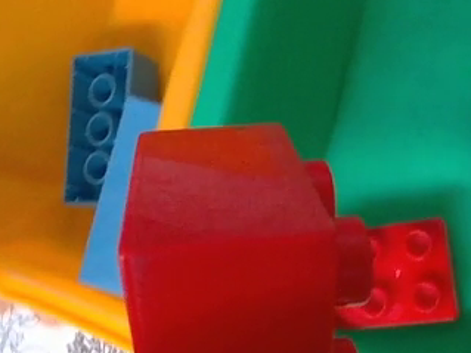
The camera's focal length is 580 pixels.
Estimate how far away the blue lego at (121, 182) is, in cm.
18.6
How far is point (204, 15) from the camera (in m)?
0.153
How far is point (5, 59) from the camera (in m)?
0.224
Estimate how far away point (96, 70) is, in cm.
24.3
